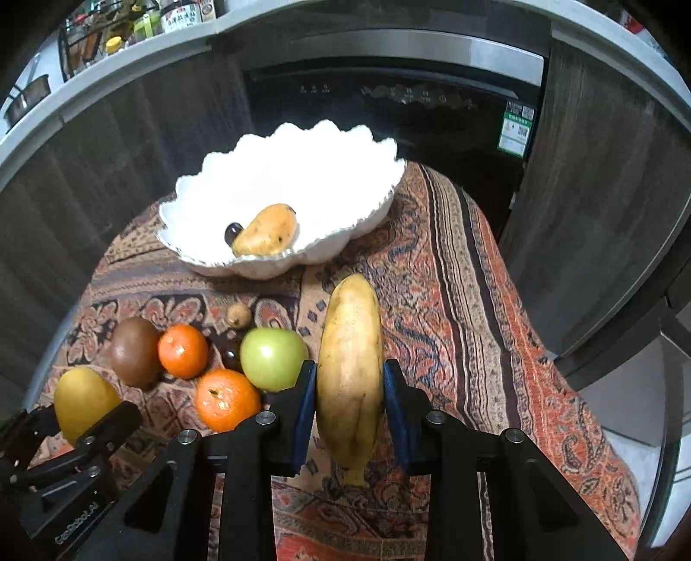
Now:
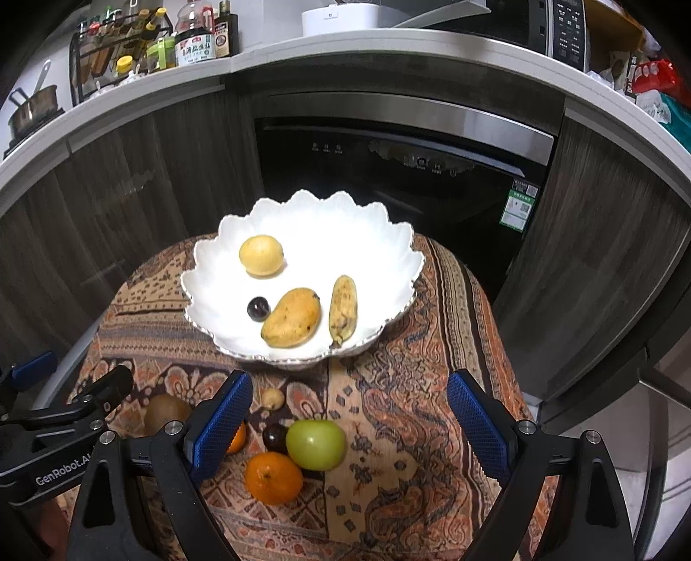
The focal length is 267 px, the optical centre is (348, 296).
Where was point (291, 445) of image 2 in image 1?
[244, 359]
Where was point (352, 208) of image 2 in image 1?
[335, 133]
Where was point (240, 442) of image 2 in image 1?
[197, 364]
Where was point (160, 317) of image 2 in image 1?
[145, 257]
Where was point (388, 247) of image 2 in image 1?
[371, 162]
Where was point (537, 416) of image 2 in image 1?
hidden
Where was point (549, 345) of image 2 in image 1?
[563, 290]
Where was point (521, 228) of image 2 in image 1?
[520, 153]
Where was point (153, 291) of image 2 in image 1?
[143, 236]
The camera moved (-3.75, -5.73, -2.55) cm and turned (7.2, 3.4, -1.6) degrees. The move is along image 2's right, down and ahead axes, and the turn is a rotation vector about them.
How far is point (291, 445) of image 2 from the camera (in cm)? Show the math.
Match in image 1: (244, 359)
Lens distortion: too large to triangulate
Depth by eye: about 18.4 cm
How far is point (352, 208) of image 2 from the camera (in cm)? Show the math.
Match in image 1: (335, 133)
Lens distortion: too large to triangulate
Depth by eye: about 37.8 cm
